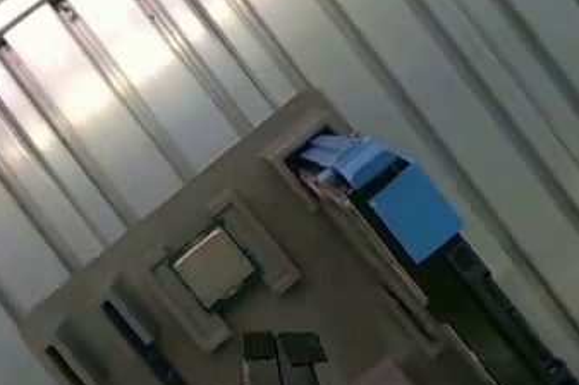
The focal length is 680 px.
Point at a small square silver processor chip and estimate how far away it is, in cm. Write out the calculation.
Pixel: (212, 265)
Edges: (193, 242), (235, 292)
Size in the image = √((235 − 193)² + (292 − 242)²) = 65 px
Real size ≈ 3.4 cm
Depth = focal length × real size / size in the image = 680 × 3.4 / 65 = 35.6 cm
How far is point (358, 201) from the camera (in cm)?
22.2
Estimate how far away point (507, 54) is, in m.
0.39
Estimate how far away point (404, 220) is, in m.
0.22
